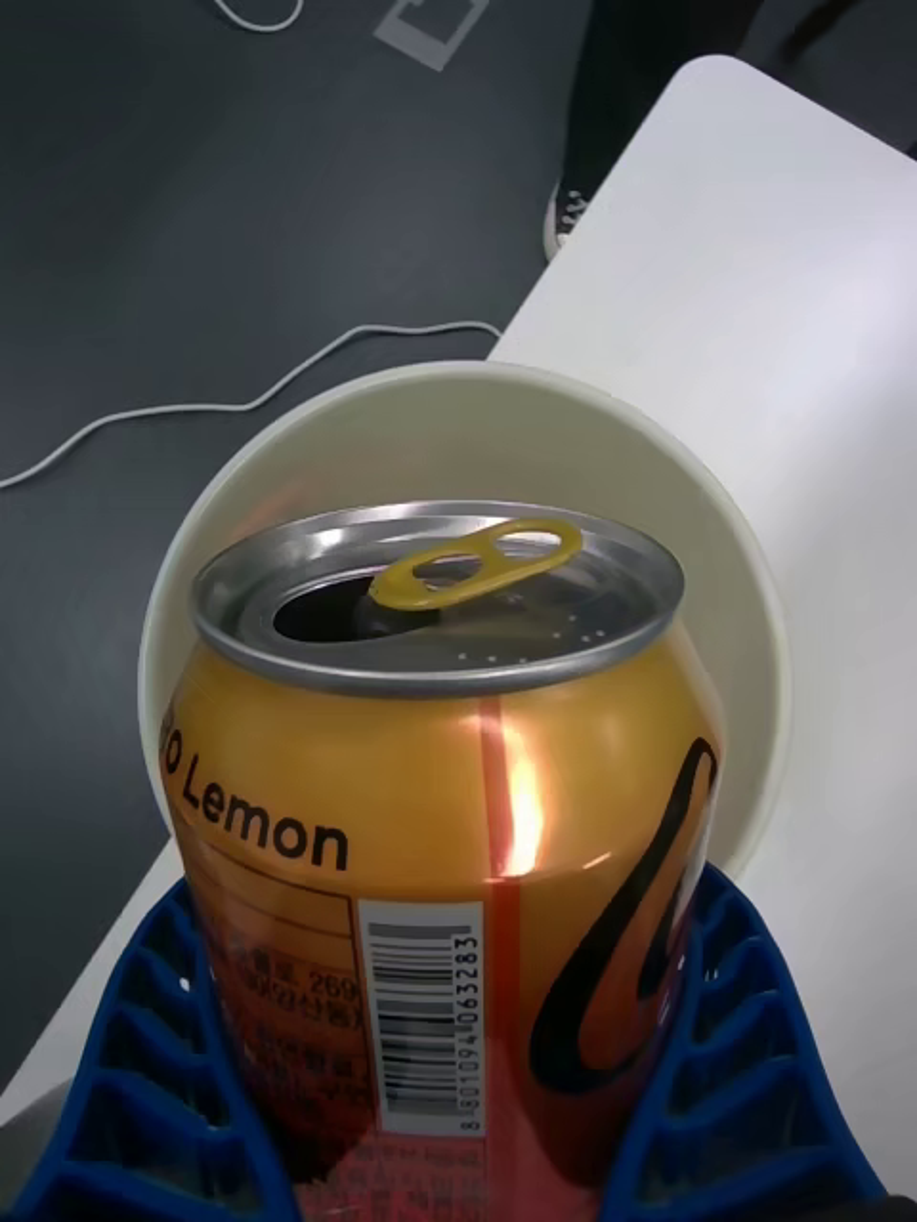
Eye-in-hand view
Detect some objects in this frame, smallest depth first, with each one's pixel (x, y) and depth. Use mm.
- white round bin: [491, 430], 278 mm
- black sneaker: [566, 207], 1384 mm
- white cable: [239, 21], 1457 mm

